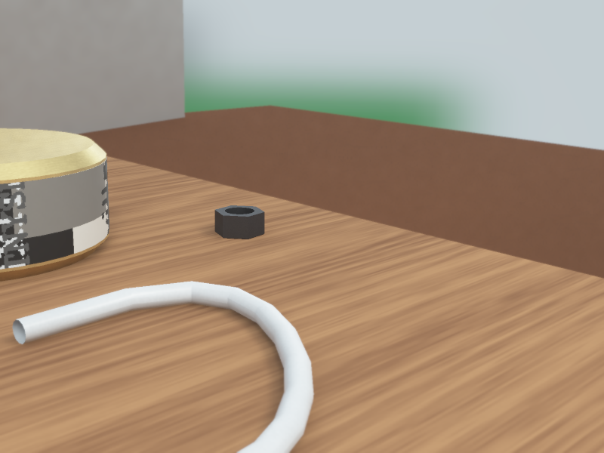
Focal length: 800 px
The nut seen at (239, 222) lies at roughly 0.29 metres from the camera.
In the real scene, the point at (119, 355) and the nut seen at (239, 222) are separated by 0.10 metres, point to point.
Between the point at (150, 66) and the point at (118, 111), the distance is 0.41 metres.
The range from the camera to the point at (391, 187) is 3.43 metres.
Along the camera's viewing axis, the point at (5, 266) is 0.23 metres out.
The image puts the point at (178, 109) at a depth of 5.53 metres.
The estimated distance from the point at (114, 228) to the point at (391, 187) is 3.17 metres.
The estimated depth of the point at (114, 228) from the camera is 0.30 metres.
